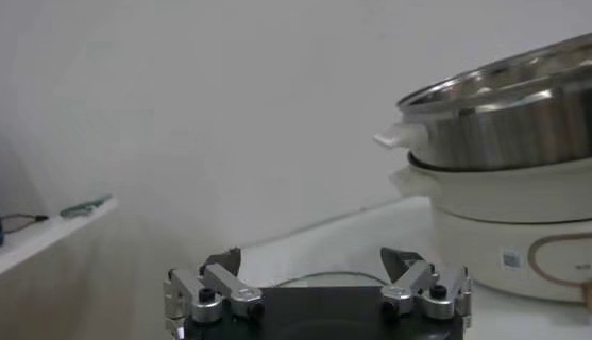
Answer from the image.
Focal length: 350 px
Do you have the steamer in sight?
Yes.

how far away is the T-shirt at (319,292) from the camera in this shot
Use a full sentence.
No T-shirt in view, so I can't say.

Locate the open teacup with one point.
I can't spot any open teacup.

